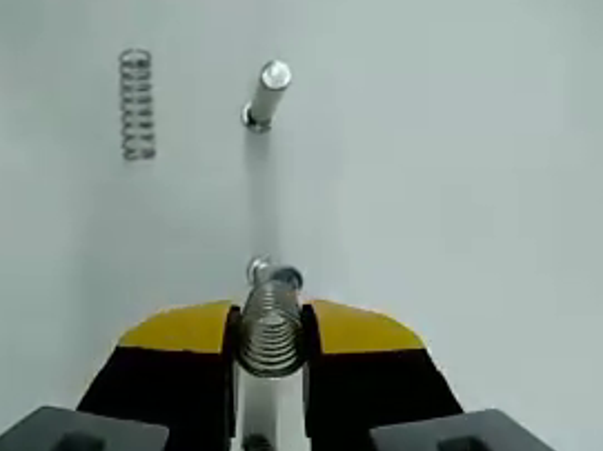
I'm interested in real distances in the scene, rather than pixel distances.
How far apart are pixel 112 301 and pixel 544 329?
0.23 m

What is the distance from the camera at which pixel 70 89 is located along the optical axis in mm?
205

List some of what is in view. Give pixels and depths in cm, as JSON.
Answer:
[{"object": "held spring", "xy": [277, 341], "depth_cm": 12.0}]

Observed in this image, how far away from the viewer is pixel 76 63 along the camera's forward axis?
206 mm

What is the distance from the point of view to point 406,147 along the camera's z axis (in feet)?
0.78

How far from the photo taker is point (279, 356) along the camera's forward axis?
11.8 centimetres

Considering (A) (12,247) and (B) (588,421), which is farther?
(B) (588,421)

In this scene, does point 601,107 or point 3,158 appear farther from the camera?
point 601,107

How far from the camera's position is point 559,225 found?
0.26 metres

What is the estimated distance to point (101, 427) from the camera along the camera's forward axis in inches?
2.48

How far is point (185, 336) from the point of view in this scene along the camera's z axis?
0.10 metres

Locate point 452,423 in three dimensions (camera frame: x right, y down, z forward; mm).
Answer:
(23, 32, 67)

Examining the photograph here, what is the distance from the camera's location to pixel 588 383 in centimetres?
25.6

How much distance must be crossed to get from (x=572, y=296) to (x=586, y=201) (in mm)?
61

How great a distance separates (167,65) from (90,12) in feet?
0.18

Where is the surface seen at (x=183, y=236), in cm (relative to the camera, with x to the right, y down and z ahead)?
(-5.3, 0.6, 21.3)

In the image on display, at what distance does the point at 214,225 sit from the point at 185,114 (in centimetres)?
5.5

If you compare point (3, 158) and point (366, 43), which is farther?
point (366, 43)
